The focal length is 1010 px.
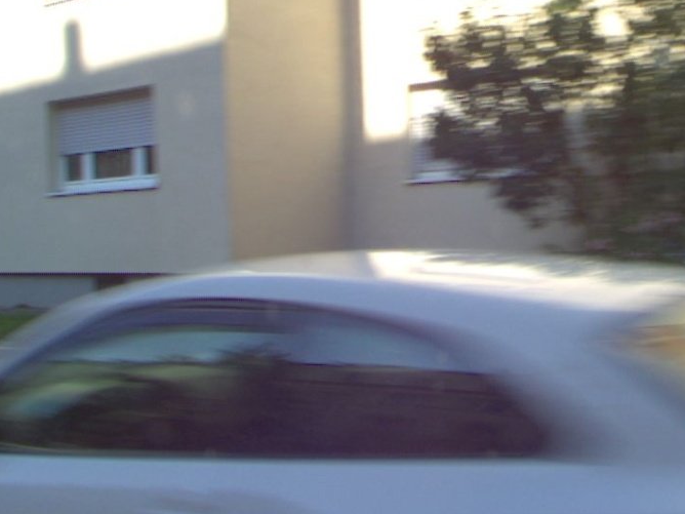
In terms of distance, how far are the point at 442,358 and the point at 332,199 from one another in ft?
42.0

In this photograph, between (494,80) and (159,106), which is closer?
(494,80)

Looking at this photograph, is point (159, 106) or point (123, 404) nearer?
point (123, 404)

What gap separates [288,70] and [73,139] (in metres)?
3.78

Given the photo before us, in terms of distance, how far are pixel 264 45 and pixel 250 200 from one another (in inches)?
80.2

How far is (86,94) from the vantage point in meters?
15.2

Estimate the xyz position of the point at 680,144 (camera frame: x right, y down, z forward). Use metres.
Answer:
(3.54, -1.13, 10.33)

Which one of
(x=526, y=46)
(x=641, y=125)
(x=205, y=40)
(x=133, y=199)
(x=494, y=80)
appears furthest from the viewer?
(x=133, y=199)

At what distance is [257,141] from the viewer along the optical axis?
541 inches

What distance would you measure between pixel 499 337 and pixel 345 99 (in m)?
13.2

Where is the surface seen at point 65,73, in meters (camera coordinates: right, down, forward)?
(-4.16, -2.65, 15.52)

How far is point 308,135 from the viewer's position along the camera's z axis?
14.5 meters

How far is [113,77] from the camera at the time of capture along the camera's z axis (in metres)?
14.8

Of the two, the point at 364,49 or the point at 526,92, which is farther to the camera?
the point at 364,49

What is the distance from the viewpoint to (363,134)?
15.1 meters

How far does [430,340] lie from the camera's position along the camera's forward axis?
2.24 metres

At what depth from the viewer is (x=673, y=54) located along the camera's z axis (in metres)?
9.82

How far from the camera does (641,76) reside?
32.3 ft

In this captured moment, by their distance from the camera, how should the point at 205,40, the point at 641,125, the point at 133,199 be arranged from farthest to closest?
the point at 133,199
the point at 205,40
the point at 641,125

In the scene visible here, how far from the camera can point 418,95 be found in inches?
577

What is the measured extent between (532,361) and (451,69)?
356 inches

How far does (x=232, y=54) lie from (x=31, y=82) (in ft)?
14.2

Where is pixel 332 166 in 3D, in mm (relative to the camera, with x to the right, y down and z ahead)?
(-121, -1275, 14968)
